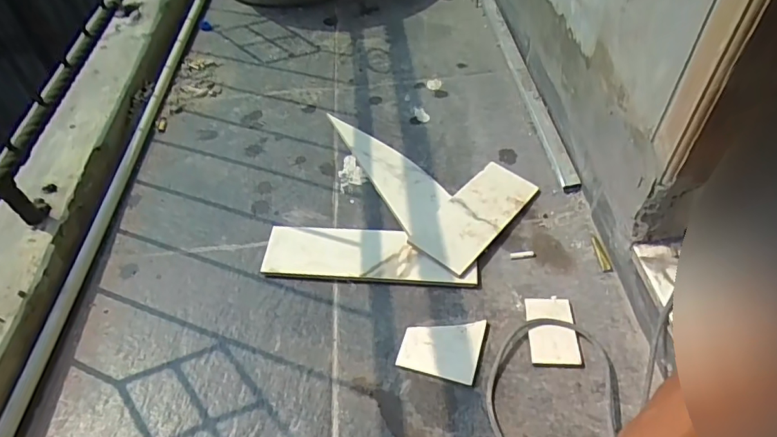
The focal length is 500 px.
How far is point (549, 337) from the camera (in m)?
0.62
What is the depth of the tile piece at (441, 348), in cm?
62.2
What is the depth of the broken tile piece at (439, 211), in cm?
81.8
